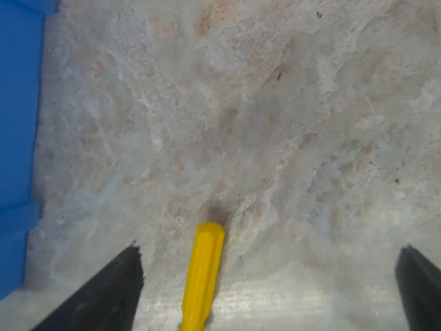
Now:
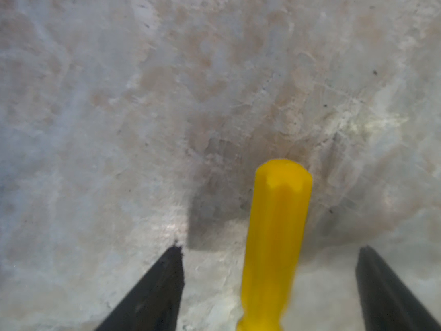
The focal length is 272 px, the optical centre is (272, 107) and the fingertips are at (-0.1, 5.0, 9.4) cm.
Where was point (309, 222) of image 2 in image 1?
[227, 263]
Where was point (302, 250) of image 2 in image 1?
[221, 281]
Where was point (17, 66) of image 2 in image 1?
[91, 160]
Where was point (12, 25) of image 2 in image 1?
[93, 141]
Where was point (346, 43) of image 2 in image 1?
[250, 164]
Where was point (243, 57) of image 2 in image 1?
[200, 167]
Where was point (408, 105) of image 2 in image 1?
[281, 199]
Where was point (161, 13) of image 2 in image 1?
[164, 142]
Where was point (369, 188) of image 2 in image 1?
[261, 245]
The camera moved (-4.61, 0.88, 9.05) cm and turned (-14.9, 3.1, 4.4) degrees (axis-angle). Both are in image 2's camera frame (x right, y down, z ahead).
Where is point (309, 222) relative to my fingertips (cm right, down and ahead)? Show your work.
Match in image 1: (227, 263)
Lens distortion: small
With the camera's turn undone = (227, 263) rotated by (14.9, -3.1, -4.4) degrees = (226, 184)
Shift in x = 226 - 309 = -83 px
Pixels from centre = 226 - 272 = -46 px
Depth = (focal length * move right - pixels from centre * move ahead) / shift = (272 * (-4.61) - (-46) * 9.05) / (-83) = (-1253.92 - (-416.3)) / (-83) = -837.62 / (-83) = 10.1 cm
Right of the camera ≈ 1.4 cm
Down from the camera ≈ 4.0 cm
From the fingertips = (right, down, depth) - fingertips = (1.4, 4.0, 10.1) - (-0.1, 5.0, 9.4) = (1.5, -1.0, 0.7) cm
Between the fingers? maybe
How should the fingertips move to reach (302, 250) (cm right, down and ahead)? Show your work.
Match in image 1: (221, 281)
Lens distortion: small
With the camera's turn undone = (221, 281) rotated by (14.9, -3.1, -4.4) degrees = (222, 198)
Shift in x = 222 - 302 = -80 px
Pixels from centre = 222 - 272 = -50 px
Depth = (focal length * move right - pixels from centre * move ahead) / shift = (272 * (-4.61) - (-50) * 9.05) / (-80) = (-1253.92 - (-452.5)) / (-80) = -801.42 / (-80) = 10.0 cm
Right of the camera ≈ 1.1 cm
Down from the camera ≈ 4.9 cm
From the fingertips = (right, down, depth) - fingertips = (1.1, 4.9, 10.0) - (-0.1, 5.0, 9.4) = (1.2, -0.1, 0.6) cm
Between the fingers? maybe
